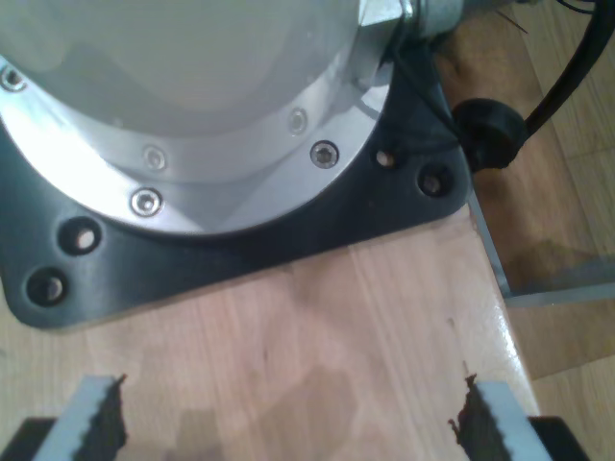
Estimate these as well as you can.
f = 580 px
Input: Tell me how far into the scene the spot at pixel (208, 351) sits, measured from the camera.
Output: ~18.2 centimetres
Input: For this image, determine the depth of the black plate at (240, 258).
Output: ~18.3 centimetres
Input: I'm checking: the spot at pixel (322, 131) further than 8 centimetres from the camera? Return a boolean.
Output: true
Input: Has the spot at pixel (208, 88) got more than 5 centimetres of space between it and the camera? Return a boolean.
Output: true
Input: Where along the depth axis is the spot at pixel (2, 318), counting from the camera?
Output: ~17.9 centimetres
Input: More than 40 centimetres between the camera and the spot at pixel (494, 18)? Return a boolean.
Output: true
